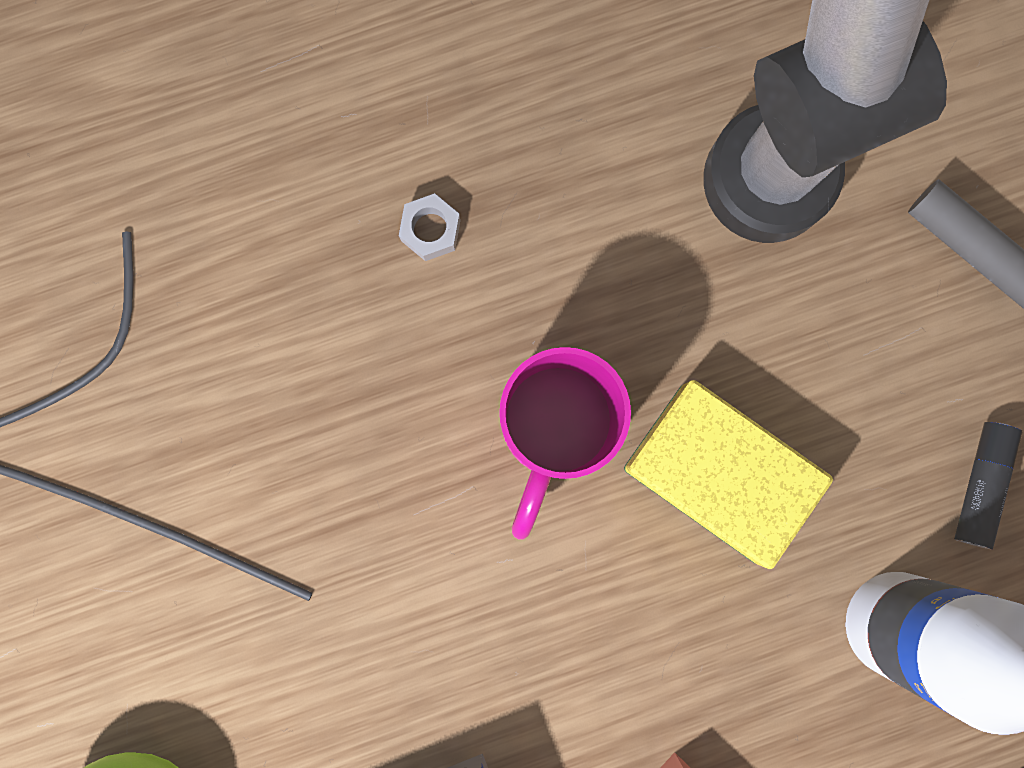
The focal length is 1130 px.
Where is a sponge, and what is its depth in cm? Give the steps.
Pixel: (728, 474)
Edge pixels: (655, 423), (801, 525)
Apparent span = √((801 - 655)² + (525 - 423)²) = 178 px
True span ≈ 9.7 cm
Depth = focal length · true span / apparent span = 1130 · 9.7 / 178 = 61.6 cm
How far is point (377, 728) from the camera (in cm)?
64.3
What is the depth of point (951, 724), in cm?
64.4
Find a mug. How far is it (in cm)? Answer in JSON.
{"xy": [561, 421], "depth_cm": 65.2}
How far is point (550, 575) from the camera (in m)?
0.65
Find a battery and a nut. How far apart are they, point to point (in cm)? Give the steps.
Battery: pixel (988, 484), depth ≈ 63.3 cm
Nut: pixel (421, 210), depth ≈ 65.1 cm
Gap across the image ≈ 35.7 cm
Depth gap = 65.1 - 63.3 = 1.8 cm
Total distance = √(gap across the image² + depth gap²) = √(35.7² + 1.8²) = 35.7 cm
